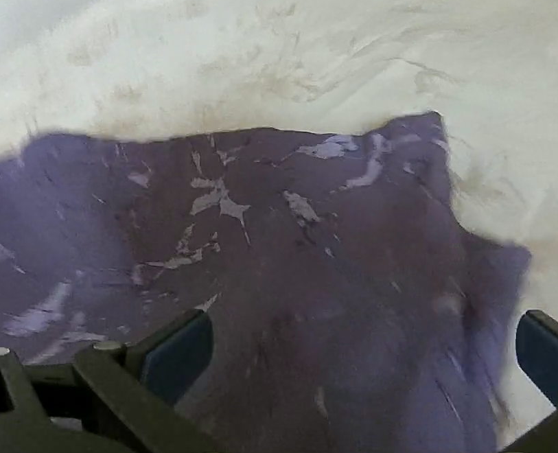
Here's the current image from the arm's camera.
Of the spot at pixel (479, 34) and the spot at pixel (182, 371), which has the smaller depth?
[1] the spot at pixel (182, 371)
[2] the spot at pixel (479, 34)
[1] the spot at pixel (182, 371)
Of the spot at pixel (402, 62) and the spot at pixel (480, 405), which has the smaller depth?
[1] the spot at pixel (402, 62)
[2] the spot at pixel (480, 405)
[2] the spot at pixel (480, 405)
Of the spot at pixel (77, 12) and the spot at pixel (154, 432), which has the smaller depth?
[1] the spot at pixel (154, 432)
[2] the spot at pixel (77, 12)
[1] the spot at pixel (154, 432)
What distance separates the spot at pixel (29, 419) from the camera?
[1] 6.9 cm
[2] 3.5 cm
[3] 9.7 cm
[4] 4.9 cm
[1] 6.9 cm
